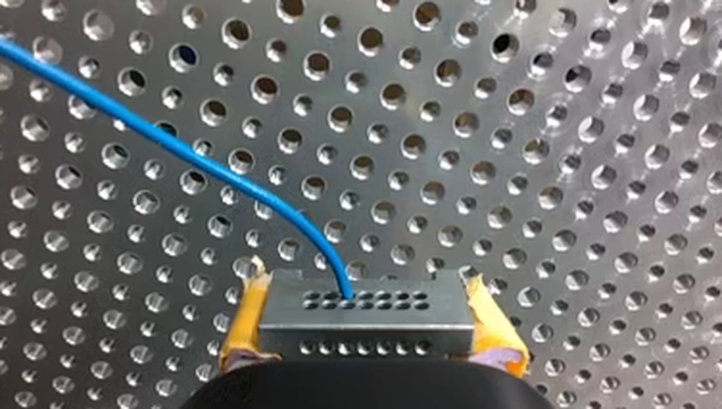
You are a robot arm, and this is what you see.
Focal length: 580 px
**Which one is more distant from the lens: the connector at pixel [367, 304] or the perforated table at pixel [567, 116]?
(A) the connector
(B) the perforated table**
(B) the perforated table

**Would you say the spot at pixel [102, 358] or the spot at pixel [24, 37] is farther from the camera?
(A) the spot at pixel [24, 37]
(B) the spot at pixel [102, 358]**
(B) the spot at pixel [102, 358]

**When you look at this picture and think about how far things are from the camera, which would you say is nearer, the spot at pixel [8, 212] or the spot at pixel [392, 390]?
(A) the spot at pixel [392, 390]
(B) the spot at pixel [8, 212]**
(A) the spot at pixel [392, 390]

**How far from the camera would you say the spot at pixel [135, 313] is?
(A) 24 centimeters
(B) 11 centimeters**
(A) 24 centimeters

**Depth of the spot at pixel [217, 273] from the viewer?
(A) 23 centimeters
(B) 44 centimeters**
(A) 23 centimeters

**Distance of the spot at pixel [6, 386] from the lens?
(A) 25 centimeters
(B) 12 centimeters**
(A) 25 centimeters

